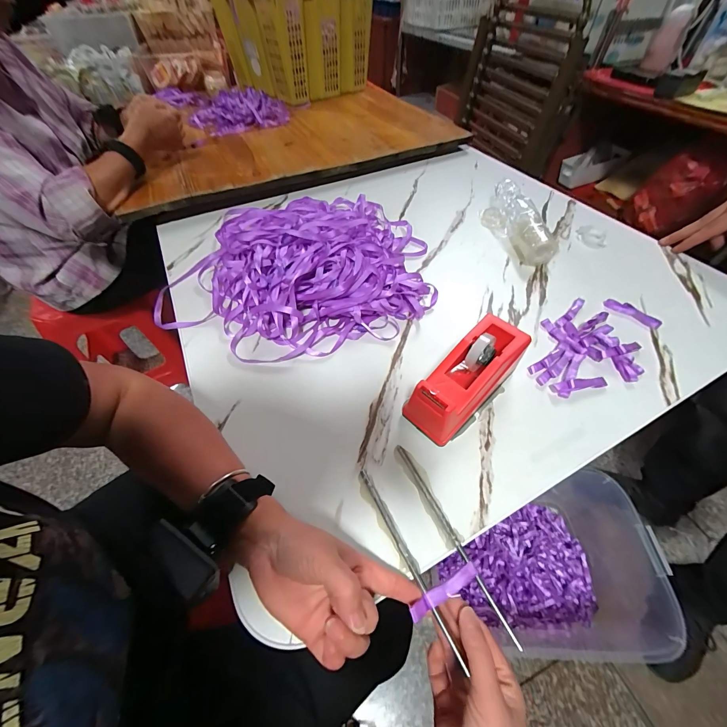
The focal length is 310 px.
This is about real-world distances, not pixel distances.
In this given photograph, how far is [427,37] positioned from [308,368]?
2343 millimetres

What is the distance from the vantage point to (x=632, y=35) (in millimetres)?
1053

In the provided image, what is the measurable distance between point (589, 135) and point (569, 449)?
4.639 ft

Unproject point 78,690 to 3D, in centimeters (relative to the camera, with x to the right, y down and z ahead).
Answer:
(-16.3, 18.8, 17.5)

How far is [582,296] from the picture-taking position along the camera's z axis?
462 mm

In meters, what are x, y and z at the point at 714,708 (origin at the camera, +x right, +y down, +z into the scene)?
(0.793, 0.778, 0.689)

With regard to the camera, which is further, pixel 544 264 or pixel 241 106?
pixel 241 106

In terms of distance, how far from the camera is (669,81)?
82.4cm

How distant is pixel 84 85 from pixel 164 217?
3.228 feet

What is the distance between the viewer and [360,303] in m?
0.430

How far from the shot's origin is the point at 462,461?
32.8 centimetres

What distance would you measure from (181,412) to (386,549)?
0.761ft

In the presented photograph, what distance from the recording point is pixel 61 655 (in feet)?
0.595

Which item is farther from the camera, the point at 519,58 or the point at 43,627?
the point at 519,58

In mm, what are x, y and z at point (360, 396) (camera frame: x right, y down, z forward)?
(-4, 41, 380)

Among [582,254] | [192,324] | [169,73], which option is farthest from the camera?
[169,73]

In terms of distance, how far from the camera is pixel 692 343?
0.410m

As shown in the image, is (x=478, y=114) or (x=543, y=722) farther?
(x=478, y=114)

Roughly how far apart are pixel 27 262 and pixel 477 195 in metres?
1.004

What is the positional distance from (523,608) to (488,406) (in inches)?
28.23

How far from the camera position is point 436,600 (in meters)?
0.254

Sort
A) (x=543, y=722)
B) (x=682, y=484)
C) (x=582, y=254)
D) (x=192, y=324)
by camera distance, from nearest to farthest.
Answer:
(x=192, y=324)
(x=582, y=254)
(x=543, y=722)
(x=682, y=484)

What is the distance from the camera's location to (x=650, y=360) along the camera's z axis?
1.291ft
